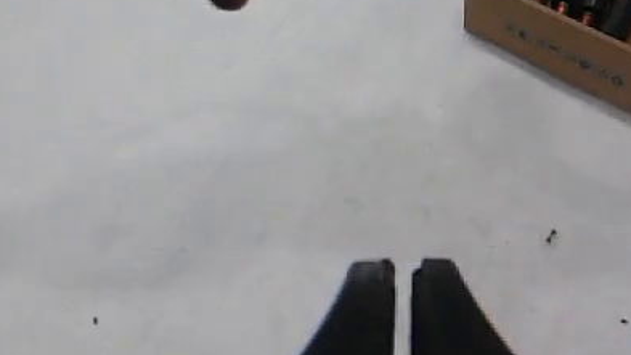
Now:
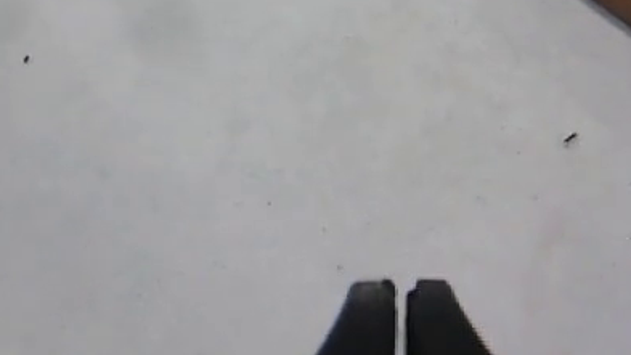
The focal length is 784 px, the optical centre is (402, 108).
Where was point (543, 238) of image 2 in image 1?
[545, 347]
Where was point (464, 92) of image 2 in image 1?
[452, 218]
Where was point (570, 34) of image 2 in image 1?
[532, 122]
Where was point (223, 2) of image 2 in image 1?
[231, 193]
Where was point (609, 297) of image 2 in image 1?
out of view
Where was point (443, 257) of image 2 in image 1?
out of view
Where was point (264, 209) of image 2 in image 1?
out of view
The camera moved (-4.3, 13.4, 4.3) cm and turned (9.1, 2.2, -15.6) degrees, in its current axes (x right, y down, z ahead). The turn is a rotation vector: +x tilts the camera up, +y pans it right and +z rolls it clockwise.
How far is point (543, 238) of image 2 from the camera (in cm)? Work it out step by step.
Match in image 1: (545, 347)
Lens distortion: small
With the camera's turn undone = (545, 347) rotated by (-9.1, -2.2, 15.6) degrees = (432, 517)
Shift in y = 517 - 238 = 279 px
Pixels from centre = 517 - 108 = 409 px
Depth = (focal length * move down - pixels from centre * move ahead) / shift = (784 * 13.4 - 409 * 4.3) / 279 = (10505.6 - 1758.7) / 279 = 8746.9 / 279 = 31.4 cm
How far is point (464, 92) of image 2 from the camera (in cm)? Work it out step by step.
Match in image 1: (452, 218)
Lens distortion: small
With the camera's turn undone = (452, 218) rotated by (-9.1, -2.2, 15.6) degrees = (374, 353)
Shift in y = 353 - 92 = 261 px
Pixels from centre = 353 - 108 = 245 px
Depth = (focal length * move down - pixels from centre * move ahead) / shift = (784 * 13.4 - 245 * 4.3) / 261 = (10505.6 - 1053.5) / 261 = 9452.1 / 261 = 36.2 cm
